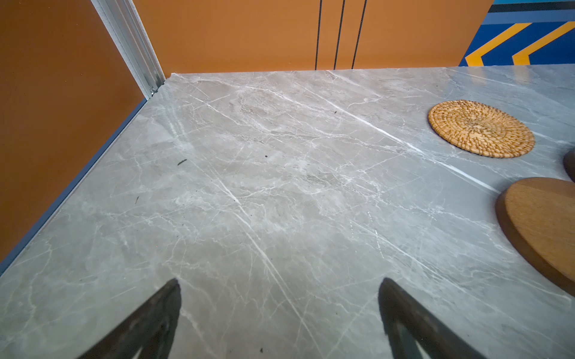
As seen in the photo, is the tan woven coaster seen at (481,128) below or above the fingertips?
above
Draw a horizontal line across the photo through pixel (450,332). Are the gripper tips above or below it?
above
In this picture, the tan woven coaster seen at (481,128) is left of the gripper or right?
right
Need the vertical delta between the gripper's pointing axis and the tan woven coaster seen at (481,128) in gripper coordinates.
up by 26 millimetres
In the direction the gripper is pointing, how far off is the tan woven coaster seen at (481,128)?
182 millimetres
